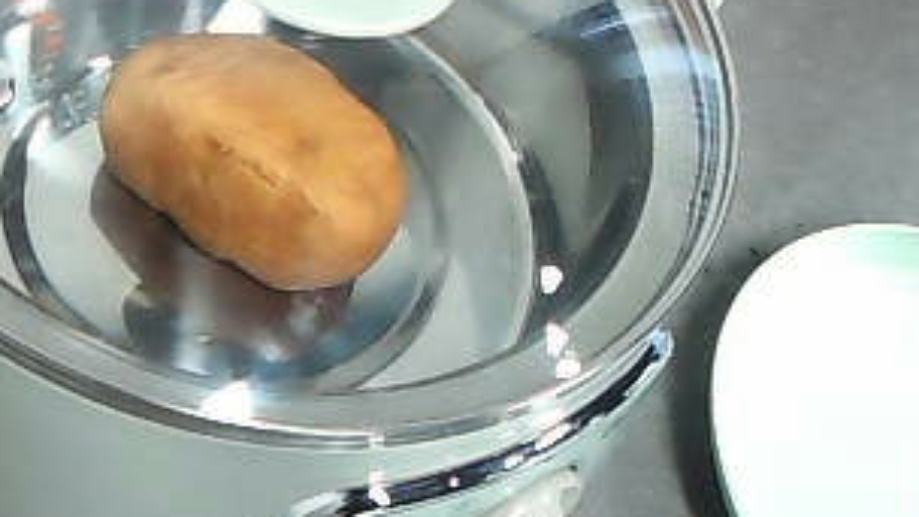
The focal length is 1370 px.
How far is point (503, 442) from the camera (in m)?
0.31
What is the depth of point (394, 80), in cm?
47.4
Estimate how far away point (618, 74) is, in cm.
41.2
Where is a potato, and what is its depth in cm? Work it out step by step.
Location: (234, 134)
Endpoints: (136, 50), (378, 256)
Size in pixels = √((378 − 136)² + (256 − 50)²) = 318 px
Real size ≈ 9.1 cm
Distance = focal length × real size / size in pixels = 1370 × 9.1 / 318 = 39.2 cm
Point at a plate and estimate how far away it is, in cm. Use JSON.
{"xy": [878, 340], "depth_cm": 52.7}
